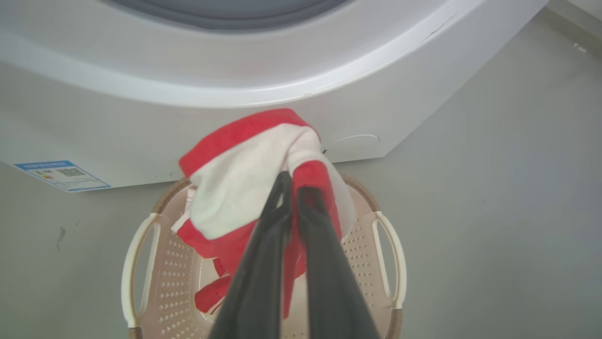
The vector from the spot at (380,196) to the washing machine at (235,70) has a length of 39.6cm.
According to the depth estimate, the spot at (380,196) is 50.6cm from the camera.
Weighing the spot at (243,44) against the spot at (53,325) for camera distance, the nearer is the spot at (243,44).
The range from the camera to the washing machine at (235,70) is 24.5cm.
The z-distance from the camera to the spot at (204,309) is 35.2cm.
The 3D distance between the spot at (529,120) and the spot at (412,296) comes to 66.3cm.
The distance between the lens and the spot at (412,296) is 42.5cm.
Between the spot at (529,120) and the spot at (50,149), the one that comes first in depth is the spot at (50,149).
